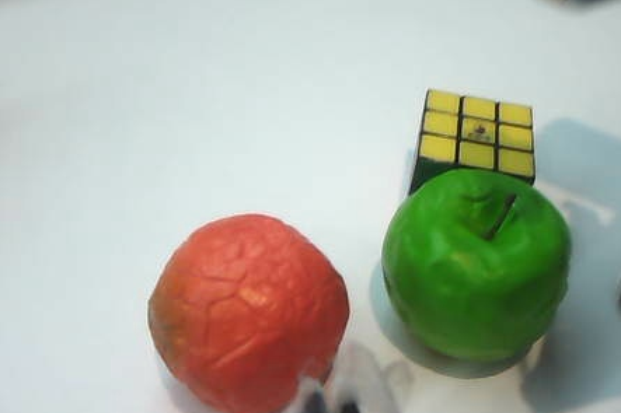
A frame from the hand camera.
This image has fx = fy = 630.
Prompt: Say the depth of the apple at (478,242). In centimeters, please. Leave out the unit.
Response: 25.1

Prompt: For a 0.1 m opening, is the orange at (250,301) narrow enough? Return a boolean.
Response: true

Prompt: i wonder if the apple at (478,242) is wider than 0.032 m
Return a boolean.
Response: true

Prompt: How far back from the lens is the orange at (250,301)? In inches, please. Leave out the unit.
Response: 8.6

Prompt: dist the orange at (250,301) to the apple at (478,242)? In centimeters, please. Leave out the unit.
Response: 9.0

